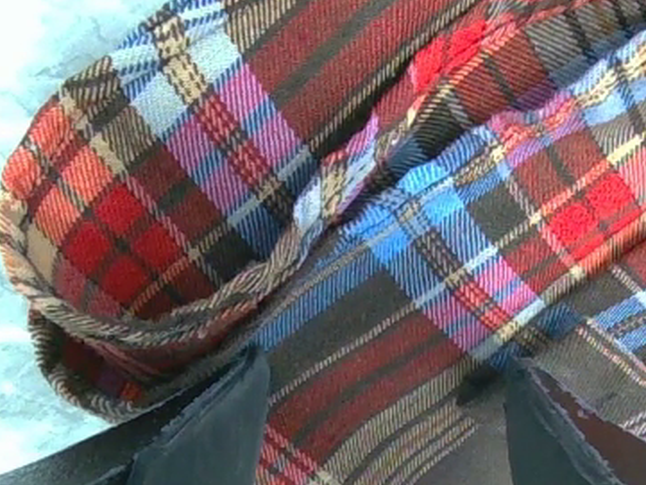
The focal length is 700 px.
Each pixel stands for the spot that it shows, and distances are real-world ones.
Prompt: Let me check the distance from the point at 187,392 to the point at 43,310.
Response: 3.0 centimeters

Prompt: How far away from the viewer does the point at 43,310 sit?
Response: 12.7 centimeters

Prompt: What's the range from the camera to the point at 301,253?
Response: 13.7 centimeters

